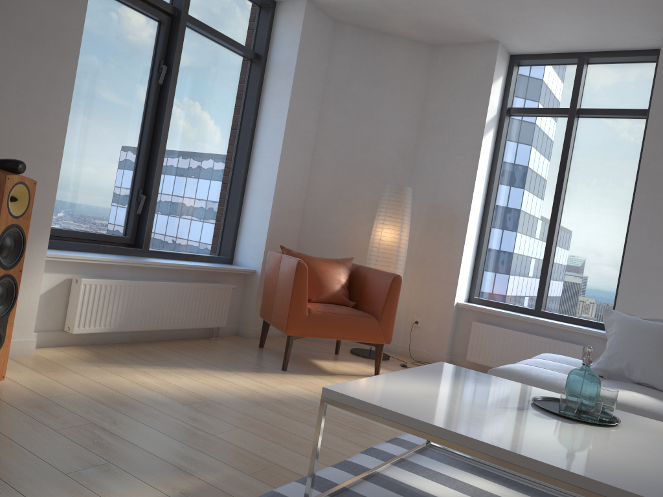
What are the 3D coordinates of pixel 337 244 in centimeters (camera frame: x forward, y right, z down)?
(545, 5, -4)

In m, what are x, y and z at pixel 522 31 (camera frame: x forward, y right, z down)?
(4.90, 1.63, -1.85)

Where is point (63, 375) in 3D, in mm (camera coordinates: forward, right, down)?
(3109, -1450, 685)

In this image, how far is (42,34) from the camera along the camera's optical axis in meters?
3.17

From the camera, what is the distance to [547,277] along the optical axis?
5139 mm

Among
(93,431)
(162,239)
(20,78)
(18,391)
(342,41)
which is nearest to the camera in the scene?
(93,431)

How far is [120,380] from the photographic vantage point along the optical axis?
3.19m

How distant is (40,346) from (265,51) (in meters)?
3.09

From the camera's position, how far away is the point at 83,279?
364 centimetres

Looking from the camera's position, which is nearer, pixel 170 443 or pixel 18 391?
pixel 170 443

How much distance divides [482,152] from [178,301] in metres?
2.97

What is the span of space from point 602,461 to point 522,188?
13.3 feet

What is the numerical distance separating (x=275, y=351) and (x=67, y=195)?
194 centimetres

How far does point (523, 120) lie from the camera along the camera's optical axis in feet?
18.0

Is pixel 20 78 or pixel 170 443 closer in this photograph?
pixel 170 443

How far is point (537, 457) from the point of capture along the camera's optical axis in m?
1.64

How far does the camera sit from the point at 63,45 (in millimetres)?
3275

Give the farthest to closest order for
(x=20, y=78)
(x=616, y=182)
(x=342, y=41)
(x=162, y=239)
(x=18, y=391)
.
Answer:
(x=342, y=41) > (x=616, y=182) > (x=162, y=239) > (x=20, y=78) > (x=18, y=391)

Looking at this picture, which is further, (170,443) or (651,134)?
(651,134)

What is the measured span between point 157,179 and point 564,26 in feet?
11.4

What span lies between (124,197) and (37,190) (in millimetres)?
1030

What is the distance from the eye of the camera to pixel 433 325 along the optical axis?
5.31m

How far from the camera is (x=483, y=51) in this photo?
527 cm
